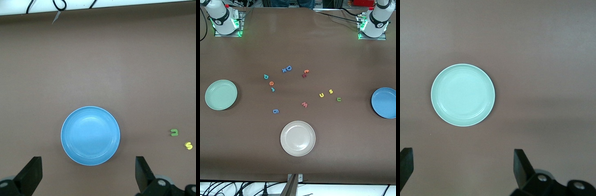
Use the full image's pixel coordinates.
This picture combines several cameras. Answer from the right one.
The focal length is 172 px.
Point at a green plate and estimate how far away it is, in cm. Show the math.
Position in the image: (462, 94)
Edge pixels: (430, 95), (495, 95)
Size in pixels = 495 - 430 = 65 px
Actual size ≈ 20.1 cm
Distance from the camera = focal length · actual size / size in pixels = 172 · 20.1 / 65 = 53.2 cm
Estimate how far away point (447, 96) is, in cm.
55.0
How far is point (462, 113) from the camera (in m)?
0.561
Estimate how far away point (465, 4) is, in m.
0.510
